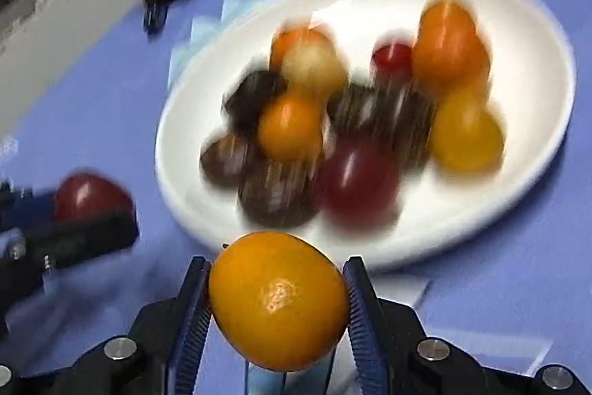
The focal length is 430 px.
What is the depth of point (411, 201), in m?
0.199
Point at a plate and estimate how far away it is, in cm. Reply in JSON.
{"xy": [370, 3], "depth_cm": 31.8}
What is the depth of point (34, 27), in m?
1.168
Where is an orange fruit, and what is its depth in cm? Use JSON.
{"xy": [277, 294], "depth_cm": 10.0}
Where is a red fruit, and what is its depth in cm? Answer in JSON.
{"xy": [358, 178], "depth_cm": 17.7}
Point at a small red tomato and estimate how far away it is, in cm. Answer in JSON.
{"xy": [86, 194], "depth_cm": 16.3}
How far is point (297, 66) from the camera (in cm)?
24.6
